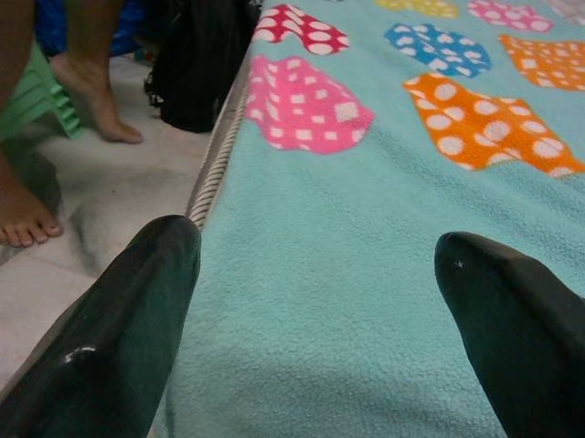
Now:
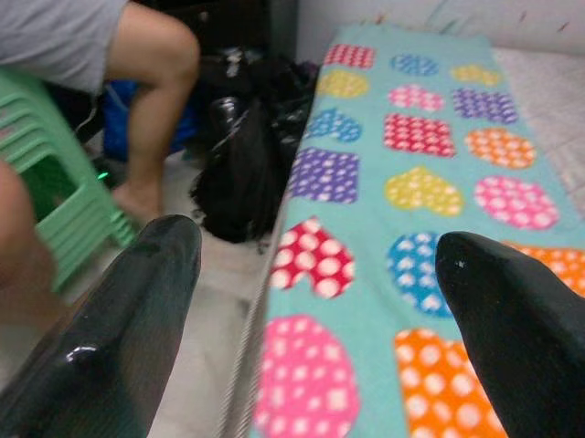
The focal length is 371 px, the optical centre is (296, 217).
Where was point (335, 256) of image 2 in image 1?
[327, 30]
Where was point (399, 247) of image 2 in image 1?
[397, 30]
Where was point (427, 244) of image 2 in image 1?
[424, 33]
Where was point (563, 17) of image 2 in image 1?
out of view
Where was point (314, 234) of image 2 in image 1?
[301, 15]
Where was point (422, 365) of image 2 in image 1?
[439, 98]
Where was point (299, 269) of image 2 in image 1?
[287, 30]
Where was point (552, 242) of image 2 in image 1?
[553, 38]
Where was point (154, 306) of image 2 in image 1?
on the gripper
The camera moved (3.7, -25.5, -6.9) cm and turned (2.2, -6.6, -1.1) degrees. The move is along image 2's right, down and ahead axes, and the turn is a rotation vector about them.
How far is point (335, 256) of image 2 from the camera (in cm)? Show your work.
Same point in image 1: (327, 30)
Lens distortion: small
Corrected for the turn = (327, 30) rotated by (-2.2, 6.6, 1.1) degrees = (373, 46)
Parallax in y = 46 - 256 = -210 px
Pixels from centre = 46 - 217 = -171 px
Depth = (focal length * move down - pixels from centre * move ahead) / parallax = (371 * (-25.5) - (-171) * (-6.9)) / (-210) = (-9460.5 - 1179.9) / (-210) = -10640.4 / (-210) = 50.7 cm
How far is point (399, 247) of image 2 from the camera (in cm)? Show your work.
Same point in image 1: (397, 30)
Lens distortion: small
Corrected for the turn = (397, 30) rotated by (-2.2, 6.6, 1.1) degrees = (446, 43)
Parallax in y = 43 - 247 = -204 px
Pixels from centre = 43 - 217 = -174 px
Depth = (focal length * move down - pixels from centre * move ahead) / parallax = (371 * (-25.5) - (-174) * (-6.9)) / (-204) = (-9460.5 - 1200.6) / (-204) = -10661.1 / (-204) = 52.3 cm
